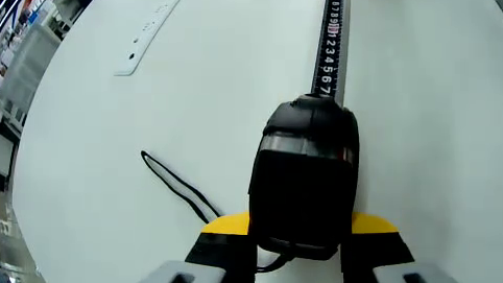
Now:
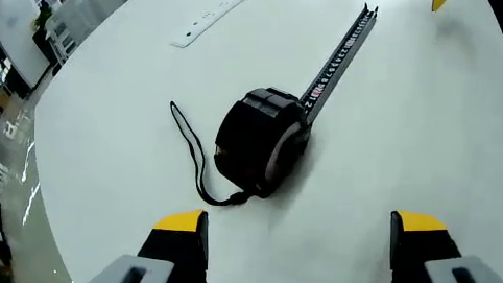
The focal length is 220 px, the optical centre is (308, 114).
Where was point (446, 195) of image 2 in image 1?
[492, 148]
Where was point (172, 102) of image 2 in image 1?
[144, 152]
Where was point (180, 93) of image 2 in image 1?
[147, 135]
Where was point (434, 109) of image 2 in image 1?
[449, 60]
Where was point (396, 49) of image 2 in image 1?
[383, 3]
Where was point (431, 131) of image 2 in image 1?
[457, 85]
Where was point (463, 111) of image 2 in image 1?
[473, 55]
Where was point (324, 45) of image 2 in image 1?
[303, 17]
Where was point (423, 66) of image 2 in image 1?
[418, 16]
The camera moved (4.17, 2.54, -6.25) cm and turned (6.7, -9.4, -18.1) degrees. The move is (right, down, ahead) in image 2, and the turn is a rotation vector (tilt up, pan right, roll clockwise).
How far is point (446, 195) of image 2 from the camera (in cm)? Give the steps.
Match in image 1: (492, 148)
Lens distortion: too large to triangulate
Depth by eye ~ 18.4 cm
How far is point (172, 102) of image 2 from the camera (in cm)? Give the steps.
Match in image 1: (144, 152)
Lens distortion: too large to triangulate
Depth by eye ~ 25.0 cm
